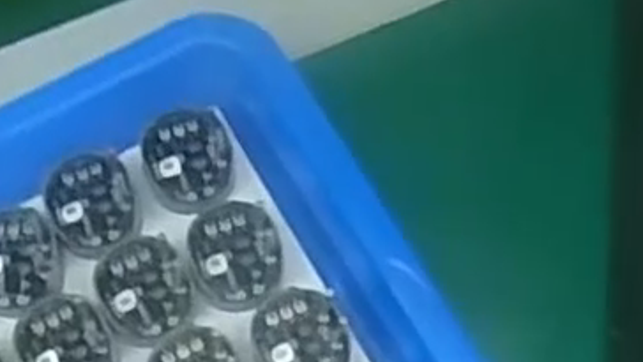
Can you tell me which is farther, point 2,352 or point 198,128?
point 198,128

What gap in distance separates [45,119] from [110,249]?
0.041 m

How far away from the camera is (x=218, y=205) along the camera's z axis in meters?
0.319

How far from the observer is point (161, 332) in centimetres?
30.3

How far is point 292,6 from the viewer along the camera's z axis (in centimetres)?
35.5

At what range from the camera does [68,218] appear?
1.036 feet

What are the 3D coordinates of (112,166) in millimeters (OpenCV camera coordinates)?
(-58, -4, 321)

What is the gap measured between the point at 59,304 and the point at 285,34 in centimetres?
10.9

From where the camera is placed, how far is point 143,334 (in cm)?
30.3

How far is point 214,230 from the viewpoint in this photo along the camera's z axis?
1.032 ft

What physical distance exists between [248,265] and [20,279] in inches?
2.42

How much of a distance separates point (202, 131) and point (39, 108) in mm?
45

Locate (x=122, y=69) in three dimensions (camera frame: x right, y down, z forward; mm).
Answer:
(-55, -31, 321)

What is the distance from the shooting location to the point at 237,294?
30.8 centimetres

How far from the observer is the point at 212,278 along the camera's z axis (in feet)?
1.014

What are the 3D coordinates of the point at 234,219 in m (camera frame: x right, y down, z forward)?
(-0.024, 0.011, 0.317)

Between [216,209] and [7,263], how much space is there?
0.058 m

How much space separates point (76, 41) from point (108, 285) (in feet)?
0.287

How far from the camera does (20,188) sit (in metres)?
0.319
